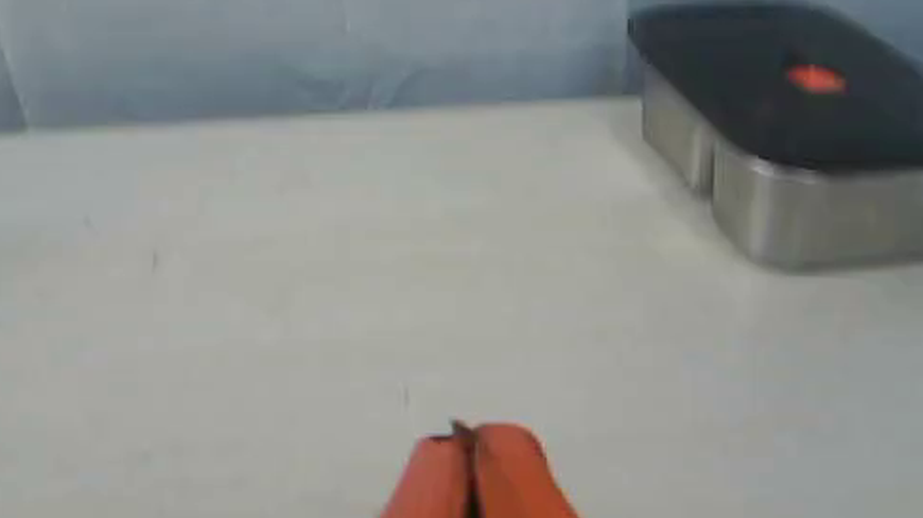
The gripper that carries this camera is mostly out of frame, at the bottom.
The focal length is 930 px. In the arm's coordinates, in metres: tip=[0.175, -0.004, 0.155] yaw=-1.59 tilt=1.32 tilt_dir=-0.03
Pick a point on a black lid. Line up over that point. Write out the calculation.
Black lid: at (806, 125)
Spot straight below the gripper: below the picture
Gap right in the picture ~ 0.188 m
Gap up in the picture ~ 0.367 m
Picture right, in the arm's axes = (cos(yaw), sin(yaw)) = (cos(-1.59), sin(-1.59)) = (-0.019, -1.000)
Picture up, in the arm's axes = (-sin(yaw), cos(yaw)) = (1.000, -0.019)
Move = gap right * picture right + gap up * picture up = 0.188 * (-0.019, -1.000) + 0.367 * (1.000, -0.019) = (0.363, -0.195) m
Goal = tip + move = (0.175, -0.004) + (0.363, -0.195) = (0.538, -0.199) m
Length of the move = sqrt(0.363**2 + (-0.195)**2) = 0.412 m
Lined up before moving (within 0.02 m)? 0.412 >= 0.02, so no
